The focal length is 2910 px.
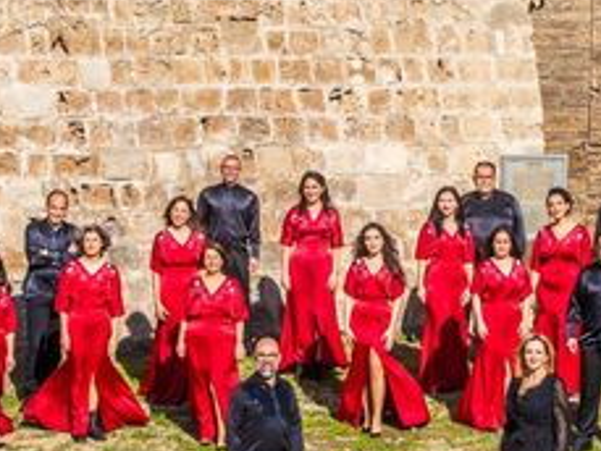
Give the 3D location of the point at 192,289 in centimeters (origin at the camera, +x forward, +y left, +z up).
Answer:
(1963, 72, -43)

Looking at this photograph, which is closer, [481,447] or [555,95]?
[481,447]

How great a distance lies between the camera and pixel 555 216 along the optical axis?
20.8 m

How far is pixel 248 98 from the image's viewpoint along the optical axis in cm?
2229

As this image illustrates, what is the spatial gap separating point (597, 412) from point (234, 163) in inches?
140

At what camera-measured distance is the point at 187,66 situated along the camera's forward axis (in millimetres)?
22109

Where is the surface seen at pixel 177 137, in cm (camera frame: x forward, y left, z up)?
(2210, 93, 67)

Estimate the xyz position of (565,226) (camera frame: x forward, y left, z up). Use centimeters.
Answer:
(2084, -190, -1)

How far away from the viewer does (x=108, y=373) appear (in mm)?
20088

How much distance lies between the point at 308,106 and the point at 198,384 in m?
3.45

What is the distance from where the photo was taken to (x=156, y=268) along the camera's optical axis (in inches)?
811

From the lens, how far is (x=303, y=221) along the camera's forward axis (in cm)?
2117

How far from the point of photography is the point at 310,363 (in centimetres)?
2155

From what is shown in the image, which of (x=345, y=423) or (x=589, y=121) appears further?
(x=589, y=121)

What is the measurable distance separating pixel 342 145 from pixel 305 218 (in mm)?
1572

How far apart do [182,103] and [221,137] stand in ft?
1.36

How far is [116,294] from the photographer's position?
65.2ft

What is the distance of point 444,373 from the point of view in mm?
21329

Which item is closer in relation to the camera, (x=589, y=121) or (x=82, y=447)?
(x=82, y=447)

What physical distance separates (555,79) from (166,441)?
5788mm

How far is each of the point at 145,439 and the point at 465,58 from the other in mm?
4748
